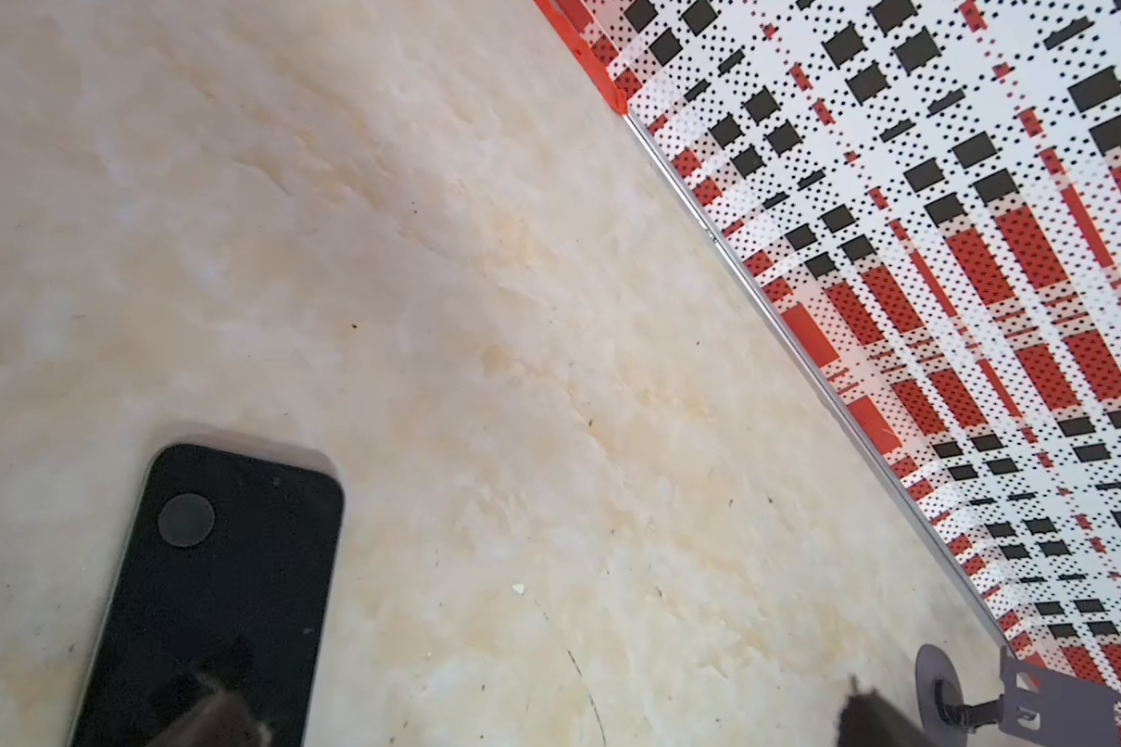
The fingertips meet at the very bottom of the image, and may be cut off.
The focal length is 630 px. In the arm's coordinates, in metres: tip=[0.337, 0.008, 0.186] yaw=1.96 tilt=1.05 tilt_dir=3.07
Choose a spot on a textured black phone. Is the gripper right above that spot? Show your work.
Textured black phone: pixel (222, 586)
Spot straight below the gripper: (235, 708)
Error right in the image ≈ -0.011 m
Error up in the image ≈ 0.037 m
Image right, in the arm's axes = (cos(yaw), sin(yaw)) = (cos(1.96), sin(1.96)) = (-0.379, 0.925)
Image up, in the arm's axes = (-sin(yaw), cos(yaw)) = (-0.925, -0.379)
Move = error right * image right + error up * image up = -0.011 * (-0.379, 0.925) + 0.037 * (-0.925, -0.379) = (-0.030, -0.024) m
New position = tip + move = (0.337, 0.008) + (-0.030, -0.024) = (0.307, -0.016) m
Distance to move = sqrt((-0.030)^2 + (-0.024)^2) = 0.038 m
Lined up (within 0.02 m)? 0.038 >= 0.02, so no
